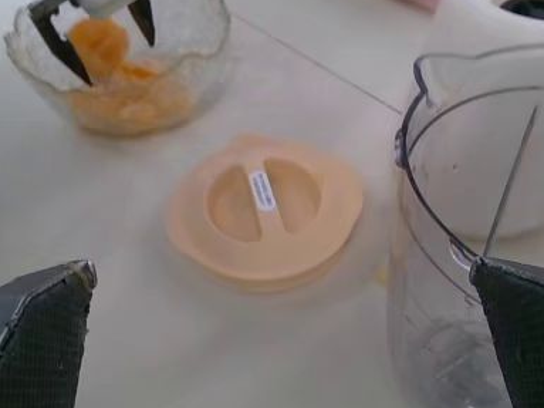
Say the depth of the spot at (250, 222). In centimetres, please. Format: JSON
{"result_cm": 38.5}
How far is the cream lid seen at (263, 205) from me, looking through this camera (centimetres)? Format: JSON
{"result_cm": 37.9}
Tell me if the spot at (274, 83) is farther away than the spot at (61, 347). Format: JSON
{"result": true}
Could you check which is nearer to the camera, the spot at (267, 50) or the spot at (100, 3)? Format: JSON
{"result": "spot at (100, 3)"}
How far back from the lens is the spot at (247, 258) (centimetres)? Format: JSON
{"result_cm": 36.1}
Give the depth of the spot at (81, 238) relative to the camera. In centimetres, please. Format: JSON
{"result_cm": 40.3}
